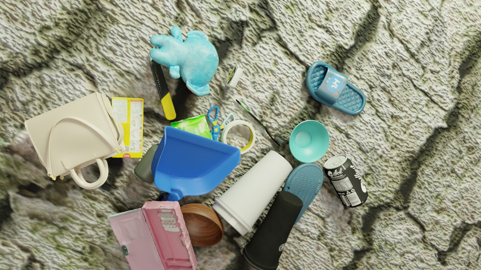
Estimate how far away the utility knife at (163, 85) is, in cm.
87.9
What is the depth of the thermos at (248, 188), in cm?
93.1
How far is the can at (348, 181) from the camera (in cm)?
101.2
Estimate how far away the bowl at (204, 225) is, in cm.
91.6
